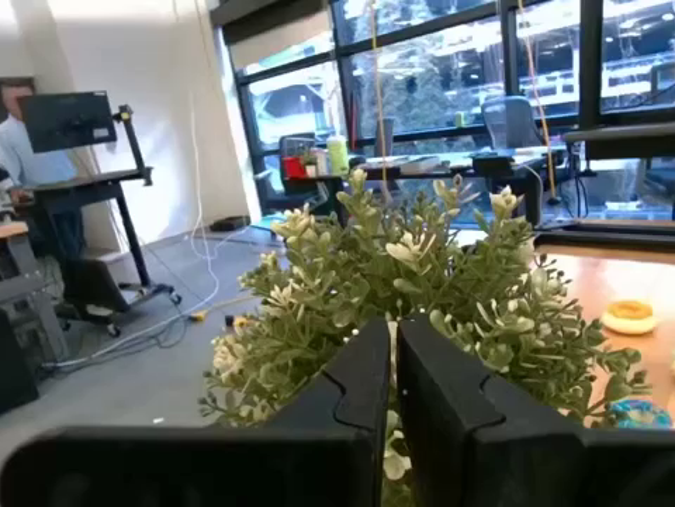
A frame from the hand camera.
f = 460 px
Operator: Depth reading at the spot at 601,147?
Robot: 100 cm
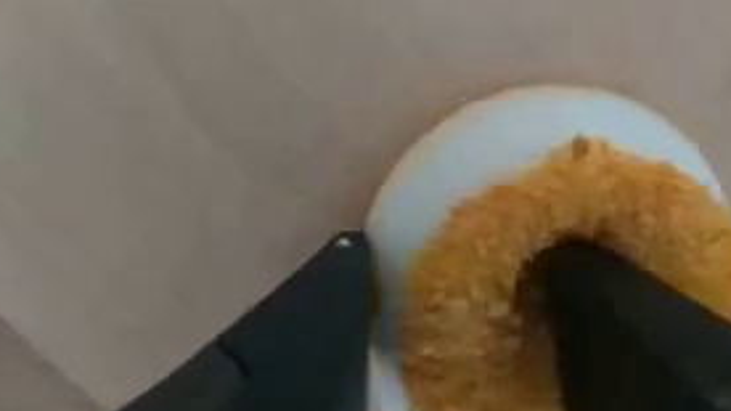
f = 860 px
Operator: Depth reading at the spot at 345,245?
Robot: 11 cm
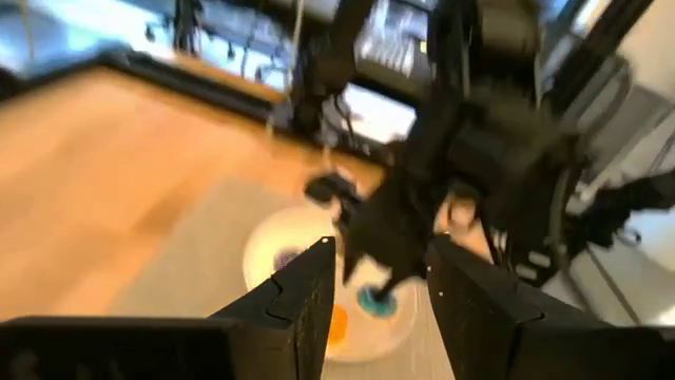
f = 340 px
Operator: Depth reading at the spot at 158,26?
Robot: 294 cm
